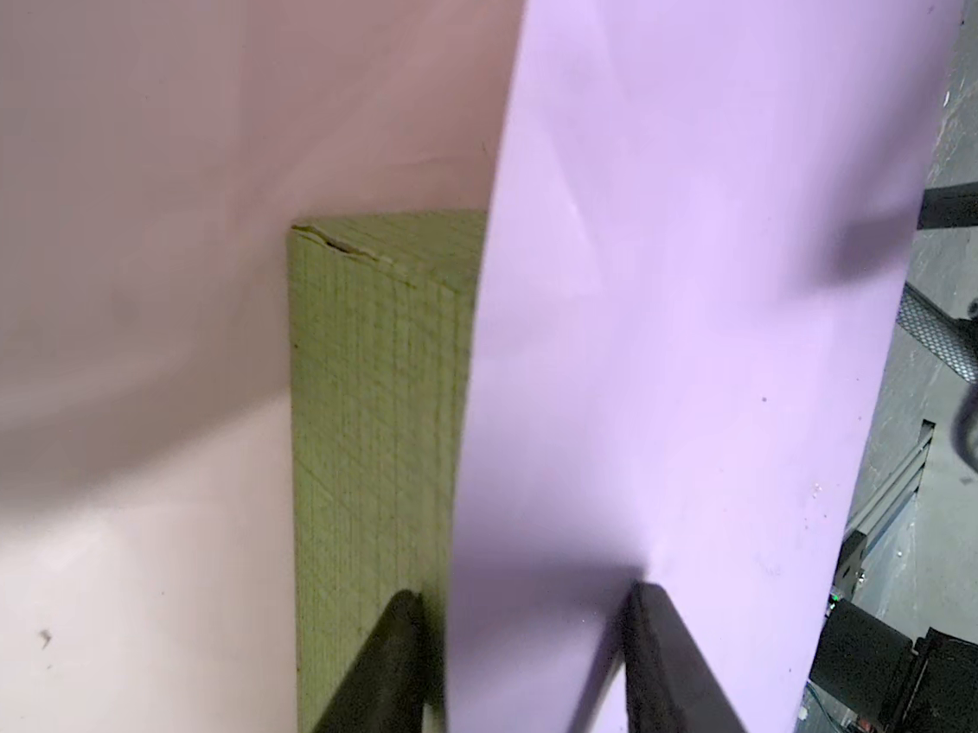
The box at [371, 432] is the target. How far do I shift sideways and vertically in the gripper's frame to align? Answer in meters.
Go 0.025 metres left and 0.025 metres up.
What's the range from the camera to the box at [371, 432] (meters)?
The box at [371, 432] sits about 0.097 metres away.
